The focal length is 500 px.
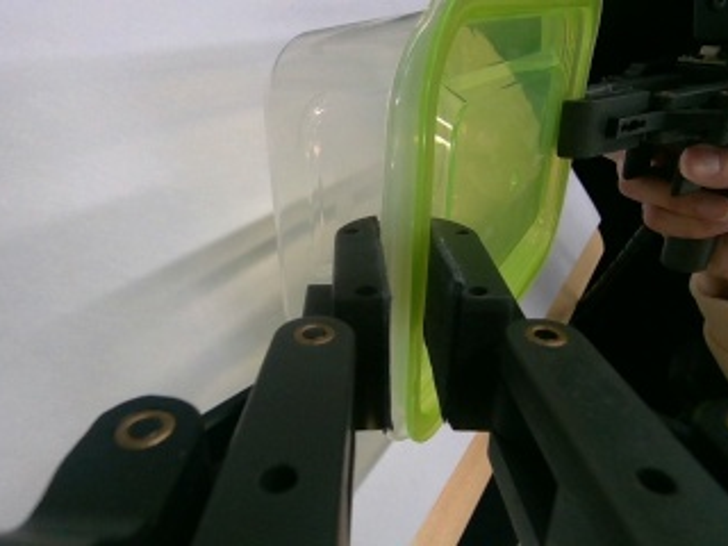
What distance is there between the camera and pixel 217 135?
19.7 cm

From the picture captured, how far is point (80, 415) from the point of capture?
0.128 metres

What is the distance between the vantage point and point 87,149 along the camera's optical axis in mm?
159

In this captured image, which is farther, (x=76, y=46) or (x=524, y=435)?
(x=76, y=46)

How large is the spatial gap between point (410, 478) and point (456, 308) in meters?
0.131

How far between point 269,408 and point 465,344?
3.8 cm

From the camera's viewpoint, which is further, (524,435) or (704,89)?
(704,89)

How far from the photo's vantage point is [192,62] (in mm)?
204

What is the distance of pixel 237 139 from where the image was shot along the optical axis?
0.204 meters

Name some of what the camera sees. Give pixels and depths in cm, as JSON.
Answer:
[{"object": "yellow-green lid", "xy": [490, 149], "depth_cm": 18.8}]

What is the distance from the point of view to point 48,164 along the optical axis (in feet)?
0.488

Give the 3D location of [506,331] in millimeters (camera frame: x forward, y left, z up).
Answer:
(77, -22, -9)

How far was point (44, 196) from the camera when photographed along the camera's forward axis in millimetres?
144

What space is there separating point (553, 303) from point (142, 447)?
1.058 feet

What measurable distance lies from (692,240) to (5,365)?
315 mm

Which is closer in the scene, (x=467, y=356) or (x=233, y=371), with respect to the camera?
(x=467, y=356)

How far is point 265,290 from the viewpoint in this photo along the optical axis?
18.2 centimetres

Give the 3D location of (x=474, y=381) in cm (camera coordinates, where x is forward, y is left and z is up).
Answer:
(8.6, -1.9, -1.9)
